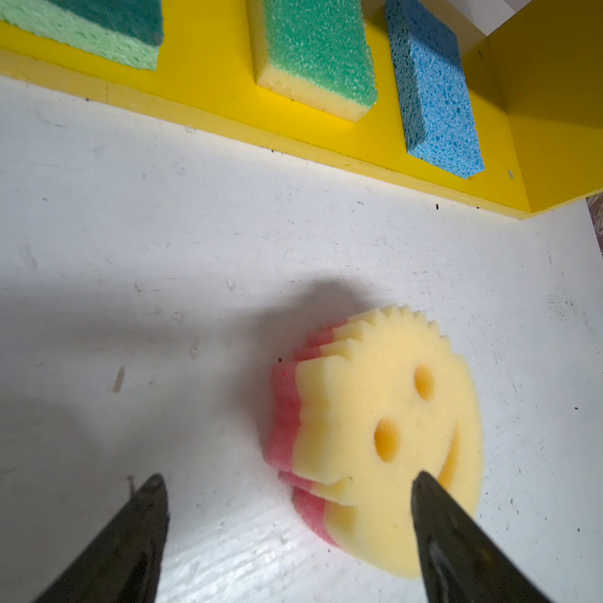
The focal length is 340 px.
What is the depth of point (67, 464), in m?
0.107
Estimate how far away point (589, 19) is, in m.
0.303
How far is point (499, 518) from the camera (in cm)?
23.0
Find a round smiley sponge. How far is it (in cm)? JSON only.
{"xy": [386, 438], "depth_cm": 14.3}
